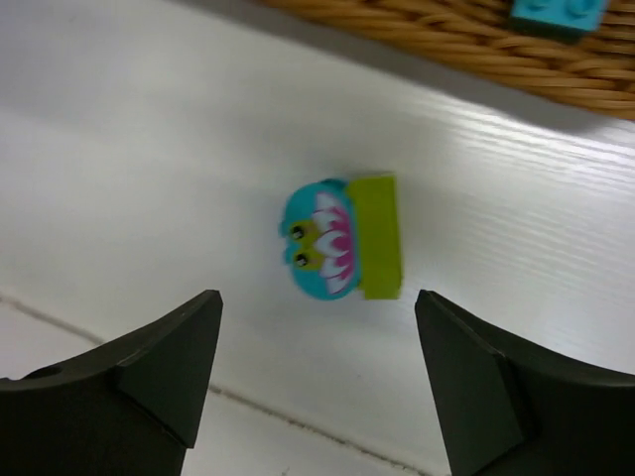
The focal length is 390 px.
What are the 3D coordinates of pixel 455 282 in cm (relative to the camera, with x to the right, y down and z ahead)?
(7.5, 2.2, 22.2)

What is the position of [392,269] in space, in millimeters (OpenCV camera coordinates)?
(35, 14, 200)

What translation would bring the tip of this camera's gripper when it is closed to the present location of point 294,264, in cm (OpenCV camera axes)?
(-1.3, -1.0, 6.0)

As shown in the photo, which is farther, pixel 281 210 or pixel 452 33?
pixel 281 210

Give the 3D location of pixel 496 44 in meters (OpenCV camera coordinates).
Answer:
(0.062, -0.072, 0.140)

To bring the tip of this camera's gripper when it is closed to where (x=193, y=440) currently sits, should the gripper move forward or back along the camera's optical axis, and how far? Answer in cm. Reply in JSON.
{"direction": "back", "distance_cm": 2.9}

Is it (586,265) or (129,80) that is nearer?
(586,265)

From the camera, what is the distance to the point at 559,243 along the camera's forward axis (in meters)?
0.204

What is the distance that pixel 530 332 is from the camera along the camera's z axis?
0.219m

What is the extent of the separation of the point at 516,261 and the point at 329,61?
0.486ft

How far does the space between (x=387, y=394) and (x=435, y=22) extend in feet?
0.686

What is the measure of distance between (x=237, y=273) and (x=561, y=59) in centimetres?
20.3

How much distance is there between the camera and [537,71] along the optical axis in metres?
0.137

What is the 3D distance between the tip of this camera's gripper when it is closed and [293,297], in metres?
0.103

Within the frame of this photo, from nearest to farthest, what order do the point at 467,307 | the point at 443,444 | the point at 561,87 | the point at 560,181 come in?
1. the point at 561,87
2. the point at 560,181
3. the point at 467,307
4. the point at 443,444

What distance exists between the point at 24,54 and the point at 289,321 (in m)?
0.248

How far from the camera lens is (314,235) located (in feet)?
0.657

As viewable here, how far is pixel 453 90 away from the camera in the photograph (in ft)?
0.651

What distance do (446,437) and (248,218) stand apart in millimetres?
170

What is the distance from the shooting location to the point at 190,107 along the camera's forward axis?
0.235 m

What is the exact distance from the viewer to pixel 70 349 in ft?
1.006

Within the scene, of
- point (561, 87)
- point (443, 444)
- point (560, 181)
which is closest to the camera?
point (561, 87)

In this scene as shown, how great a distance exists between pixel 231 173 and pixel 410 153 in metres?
0.107

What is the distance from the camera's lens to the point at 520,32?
0.576 ft

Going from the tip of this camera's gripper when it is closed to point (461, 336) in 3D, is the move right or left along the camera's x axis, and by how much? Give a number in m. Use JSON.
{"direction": "right", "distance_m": 0.039}

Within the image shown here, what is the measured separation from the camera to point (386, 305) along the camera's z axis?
0.774 ft

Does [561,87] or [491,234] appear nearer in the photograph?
[561,87]
